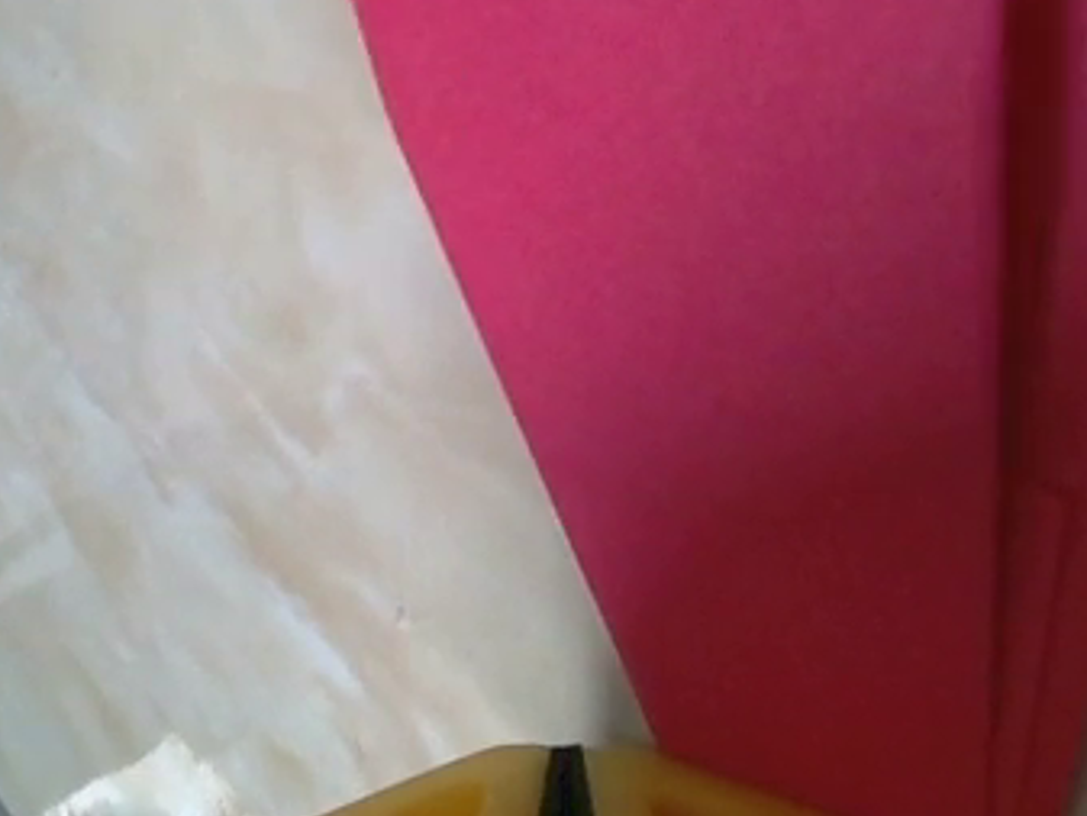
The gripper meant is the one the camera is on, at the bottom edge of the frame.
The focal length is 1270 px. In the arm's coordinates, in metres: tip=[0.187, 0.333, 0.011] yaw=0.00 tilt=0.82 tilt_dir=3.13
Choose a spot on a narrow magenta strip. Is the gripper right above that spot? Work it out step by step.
Narrow magenta strip: pixel (824, 120)
Going straight down, the gripper lands at: (606, 781)
Error right in the image ≈ 0.018 m
Error up in the image ≈ 0.055 m
Image right, in the arm's axes = (cos(yaw), sin(yaw)) = (cos(0.00), sin(0.00)) = (1.000, 0.000)
Image up, in the arm's axes = (-sin(yaw), cos(yaw)) = (0.000, 1.000)
Move = error right × image right + error up × image up = 0.018 × (1.000, 0.000) + 0.055 × (0.000, 1.000) = (0.018, 0.055) m
Target = tip + move = (0.187, 0.333) + (0.018, 0.055) = (0.205, 0.388) m
Length of the move = √(0.018² + 0.055²) = 0.058 m
Lined up (within 0.02 m)? 0.058 ≥ 0.02, so no
